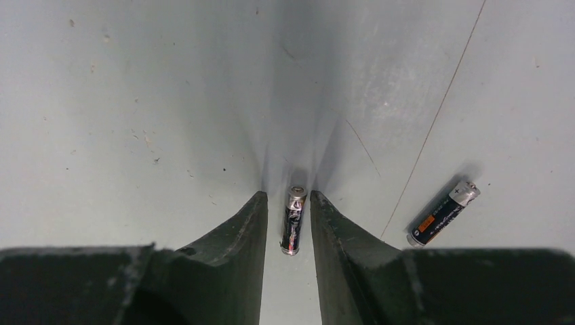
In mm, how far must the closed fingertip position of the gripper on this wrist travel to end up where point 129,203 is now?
91

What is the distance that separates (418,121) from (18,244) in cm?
25.3

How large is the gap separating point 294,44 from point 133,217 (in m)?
0.133

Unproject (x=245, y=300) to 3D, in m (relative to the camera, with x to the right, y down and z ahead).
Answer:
(-0.012, 0.036, 0.076)

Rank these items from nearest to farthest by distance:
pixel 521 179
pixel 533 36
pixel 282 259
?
pixel 533 36 < pixel 521 179 < pixel 282 259

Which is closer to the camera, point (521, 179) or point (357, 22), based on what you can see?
point (357, 22)

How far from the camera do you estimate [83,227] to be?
177 millimetres

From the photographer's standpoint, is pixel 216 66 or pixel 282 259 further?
pixel 282 259

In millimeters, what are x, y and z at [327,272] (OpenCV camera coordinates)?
(11, 32, 86)

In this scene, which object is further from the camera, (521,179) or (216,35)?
(521,179)

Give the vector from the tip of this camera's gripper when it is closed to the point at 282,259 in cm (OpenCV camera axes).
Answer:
(-0.4, 4.1, 2.6)

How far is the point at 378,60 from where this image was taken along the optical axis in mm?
114

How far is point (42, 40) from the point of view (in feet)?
0.399

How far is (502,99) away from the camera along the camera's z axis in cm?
11.8

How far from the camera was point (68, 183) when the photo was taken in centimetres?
16.0

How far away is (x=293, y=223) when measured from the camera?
0.501 feet

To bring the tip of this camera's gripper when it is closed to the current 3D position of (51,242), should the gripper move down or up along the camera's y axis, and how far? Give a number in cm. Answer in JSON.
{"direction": "down", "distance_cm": 3.4}

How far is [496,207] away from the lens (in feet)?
0.473

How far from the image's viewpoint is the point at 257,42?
0.377ft

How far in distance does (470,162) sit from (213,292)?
0.421 ft

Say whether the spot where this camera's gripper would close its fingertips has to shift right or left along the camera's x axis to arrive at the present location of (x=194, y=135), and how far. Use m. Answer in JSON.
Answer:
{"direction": "left", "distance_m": 0.045}

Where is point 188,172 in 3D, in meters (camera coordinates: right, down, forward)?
(-0.052, 0.005, 0.149)

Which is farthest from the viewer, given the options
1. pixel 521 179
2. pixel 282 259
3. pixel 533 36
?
pixel 282 259

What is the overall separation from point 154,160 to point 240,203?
4.9 cm

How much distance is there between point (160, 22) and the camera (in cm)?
11.4

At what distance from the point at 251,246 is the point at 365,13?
0.091 meters
